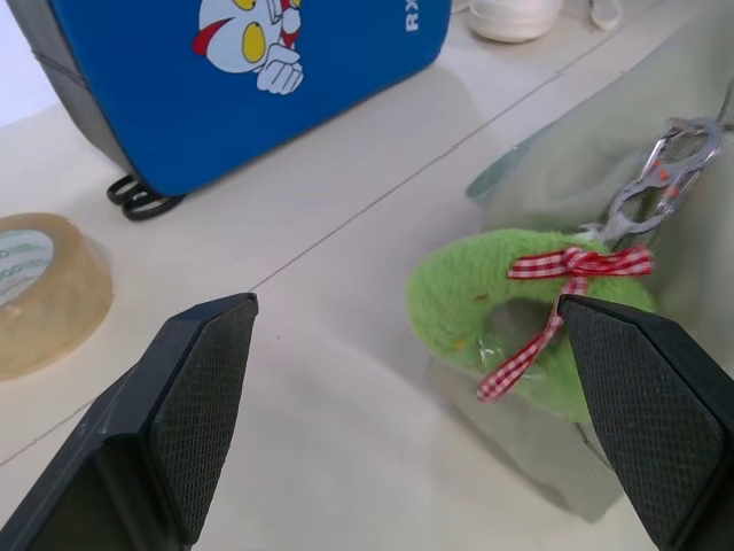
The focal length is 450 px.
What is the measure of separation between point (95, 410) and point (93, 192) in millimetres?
382

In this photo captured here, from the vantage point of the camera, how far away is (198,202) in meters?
0.36

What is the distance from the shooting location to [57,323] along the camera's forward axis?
27.0 cm

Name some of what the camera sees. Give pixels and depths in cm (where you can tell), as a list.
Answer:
- metal clip (661, 183): 12.3 cm
- green plush keychain (516, 309)

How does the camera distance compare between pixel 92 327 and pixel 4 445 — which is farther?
pixel 92 327

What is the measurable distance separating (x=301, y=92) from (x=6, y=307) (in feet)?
0.86

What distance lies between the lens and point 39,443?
0.24m

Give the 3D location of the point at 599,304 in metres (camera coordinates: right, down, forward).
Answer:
(0.046, 0.006, 0.090)

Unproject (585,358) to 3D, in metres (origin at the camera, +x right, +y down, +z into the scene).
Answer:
(0.045, 0.017, 0.093)

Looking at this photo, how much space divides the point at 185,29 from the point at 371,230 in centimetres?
17.9

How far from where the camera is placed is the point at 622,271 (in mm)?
114

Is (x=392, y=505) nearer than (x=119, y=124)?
Yes

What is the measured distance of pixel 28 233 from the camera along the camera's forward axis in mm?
299

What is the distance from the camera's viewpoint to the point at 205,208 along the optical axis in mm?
359

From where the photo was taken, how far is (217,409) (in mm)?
76

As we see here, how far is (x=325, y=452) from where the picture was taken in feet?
0.70

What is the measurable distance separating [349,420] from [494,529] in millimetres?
81

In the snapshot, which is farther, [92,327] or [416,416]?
[92,327]
